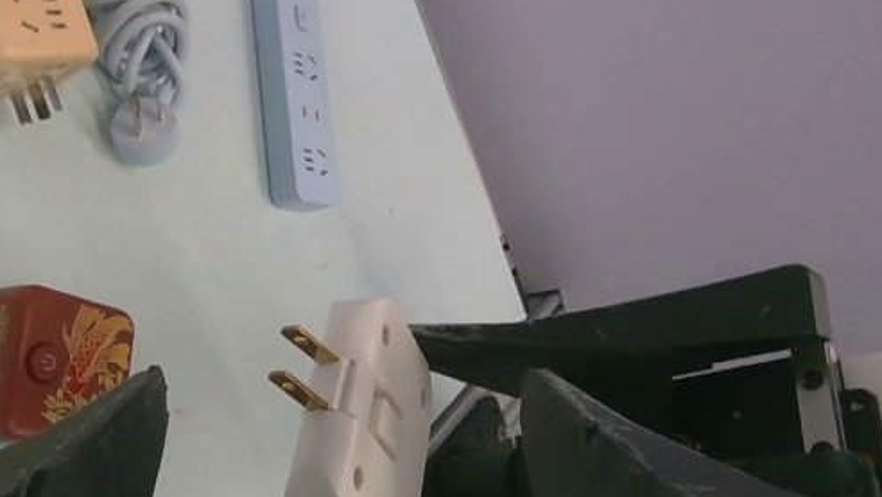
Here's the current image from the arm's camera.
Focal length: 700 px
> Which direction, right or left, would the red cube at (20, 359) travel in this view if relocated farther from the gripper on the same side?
left
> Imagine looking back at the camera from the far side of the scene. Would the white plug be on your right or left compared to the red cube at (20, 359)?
left
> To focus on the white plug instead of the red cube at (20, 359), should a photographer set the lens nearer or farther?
nearer
